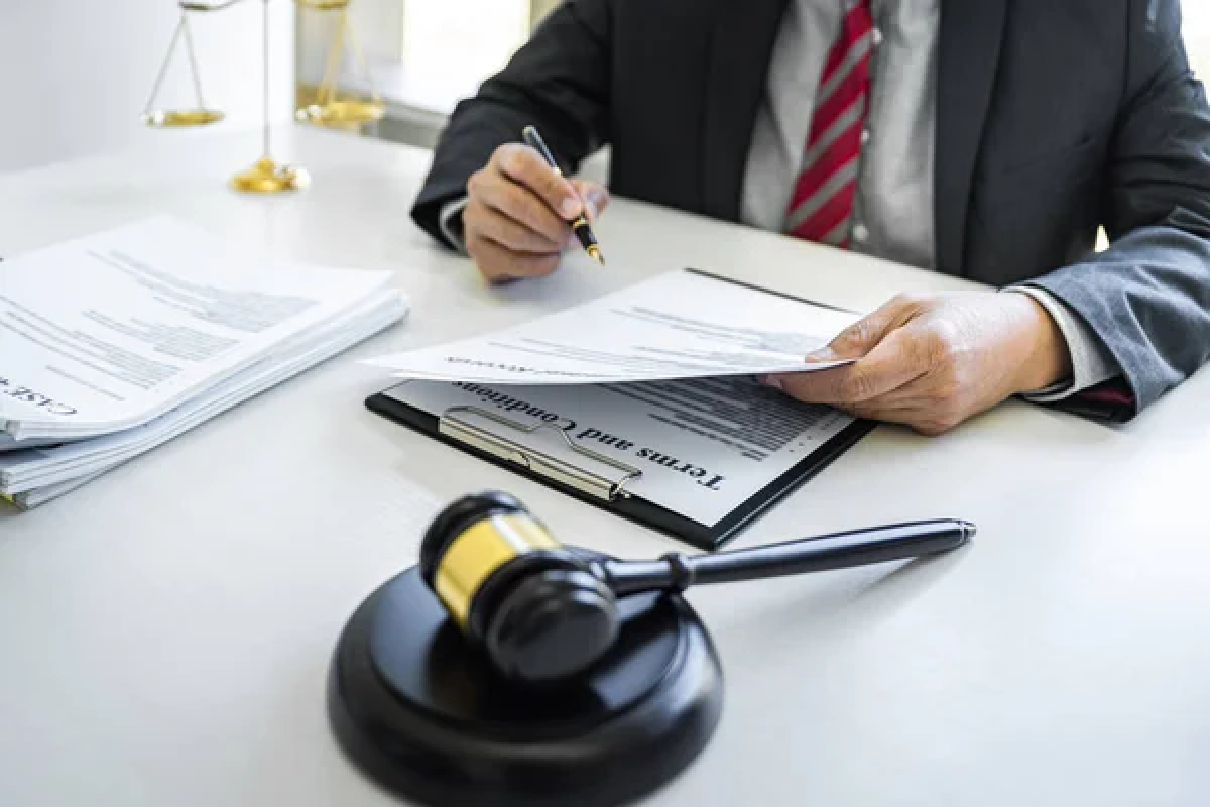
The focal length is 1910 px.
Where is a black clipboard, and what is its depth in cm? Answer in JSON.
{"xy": [616, 485], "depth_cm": 96.8}
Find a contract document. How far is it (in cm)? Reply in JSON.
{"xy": [642, 339], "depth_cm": 110.4}
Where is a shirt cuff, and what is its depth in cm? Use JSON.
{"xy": [1079, 350], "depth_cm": 111.2}
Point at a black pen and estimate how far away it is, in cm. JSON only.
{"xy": [579, 220], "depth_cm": 123.4}
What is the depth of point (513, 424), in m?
1.023
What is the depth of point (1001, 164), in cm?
141.7
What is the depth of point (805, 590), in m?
0.911
